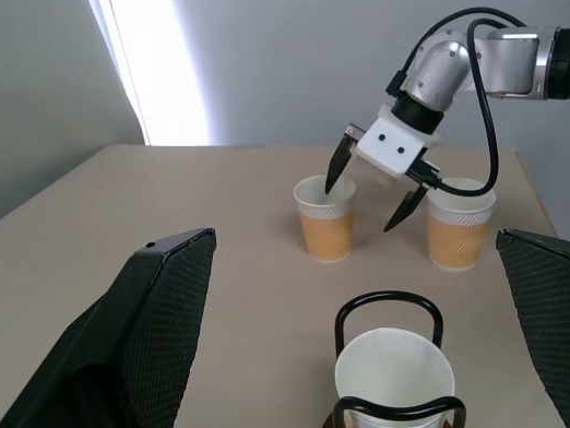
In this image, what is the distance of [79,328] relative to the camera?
0.214ft

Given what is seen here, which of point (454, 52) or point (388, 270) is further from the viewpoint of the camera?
point (388, 270)

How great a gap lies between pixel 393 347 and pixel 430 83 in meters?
0.228

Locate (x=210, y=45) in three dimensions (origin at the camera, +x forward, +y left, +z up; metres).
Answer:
(0.889, 0.153, 0.349)

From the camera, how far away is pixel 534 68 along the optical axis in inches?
13.59

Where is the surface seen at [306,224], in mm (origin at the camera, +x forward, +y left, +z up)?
(464, -24, -11)

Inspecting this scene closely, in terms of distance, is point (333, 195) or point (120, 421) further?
point (333, 195)

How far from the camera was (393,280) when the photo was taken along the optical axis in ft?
1.470

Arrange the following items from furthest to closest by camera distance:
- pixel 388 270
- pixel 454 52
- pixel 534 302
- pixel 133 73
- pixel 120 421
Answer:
pixel 133 73
pixel 388 270
pixel 454 52
pixel 534 302
pixel 120 421

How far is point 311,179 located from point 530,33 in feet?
0.833

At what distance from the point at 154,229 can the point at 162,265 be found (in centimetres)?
53.5

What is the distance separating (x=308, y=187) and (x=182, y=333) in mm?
409

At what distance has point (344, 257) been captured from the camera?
483 millimetres

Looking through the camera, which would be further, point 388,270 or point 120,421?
point 388,270

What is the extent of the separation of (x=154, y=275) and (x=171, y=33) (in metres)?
0.935

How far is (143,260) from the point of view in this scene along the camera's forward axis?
78 millimetres

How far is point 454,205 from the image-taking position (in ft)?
1.386

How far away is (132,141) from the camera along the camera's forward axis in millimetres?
986

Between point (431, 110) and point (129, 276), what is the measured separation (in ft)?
1.167

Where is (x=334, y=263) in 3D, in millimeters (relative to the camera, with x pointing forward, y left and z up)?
(480, -56, -55)

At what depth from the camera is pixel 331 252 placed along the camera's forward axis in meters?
0.474

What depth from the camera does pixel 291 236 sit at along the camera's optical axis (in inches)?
20.87

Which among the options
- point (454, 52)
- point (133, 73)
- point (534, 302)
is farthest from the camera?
point (133, 73)
